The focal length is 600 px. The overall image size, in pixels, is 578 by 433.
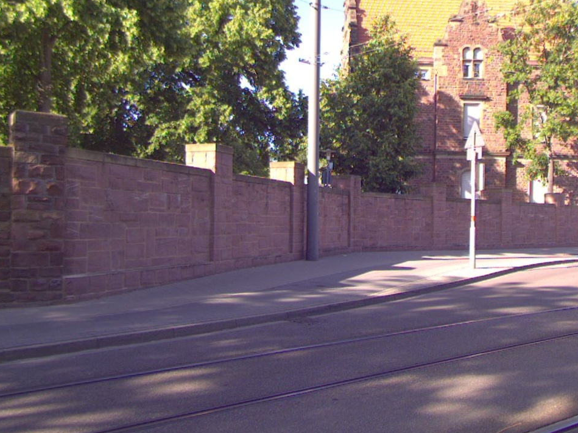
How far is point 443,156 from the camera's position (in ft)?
141

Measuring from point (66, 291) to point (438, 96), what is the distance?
124 feet

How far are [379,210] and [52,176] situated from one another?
1489 centimetres

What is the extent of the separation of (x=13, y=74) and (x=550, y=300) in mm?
17222

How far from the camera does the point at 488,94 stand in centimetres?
4282

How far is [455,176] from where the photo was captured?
4286 centimetres

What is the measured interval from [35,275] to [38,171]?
4.86 feet

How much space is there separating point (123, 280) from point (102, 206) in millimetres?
1313

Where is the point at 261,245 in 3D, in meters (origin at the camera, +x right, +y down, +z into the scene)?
(-0.68, 0.71, 15.28)

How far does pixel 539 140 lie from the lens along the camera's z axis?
123 ft

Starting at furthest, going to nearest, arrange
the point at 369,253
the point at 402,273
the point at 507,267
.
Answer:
1. the point at 369,253
2. the point at 507,267
3. the point at 402,273

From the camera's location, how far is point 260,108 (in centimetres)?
3615

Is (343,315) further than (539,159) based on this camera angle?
No

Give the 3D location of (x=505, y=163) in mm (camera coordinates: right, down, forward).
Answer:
(16030, -3754, 43480)

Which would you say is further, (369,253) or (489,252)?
(489,252)

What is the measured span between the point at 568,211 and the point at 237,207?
2331cm

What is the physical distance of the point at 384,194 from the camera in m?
22.5

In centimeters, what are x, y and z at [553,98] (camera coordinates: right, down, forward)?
(1632, -698, 3608)

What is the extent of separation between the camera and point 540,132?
37.6m

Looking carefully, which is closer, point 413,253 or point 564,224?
point 413,253

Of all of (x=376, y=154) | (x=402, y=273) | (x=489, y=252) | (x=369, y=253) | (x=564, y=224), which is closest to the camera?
(x=402, y=273)

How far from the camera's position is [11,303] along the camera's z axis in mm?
8934

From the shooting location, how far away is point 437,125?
42864 millimetres
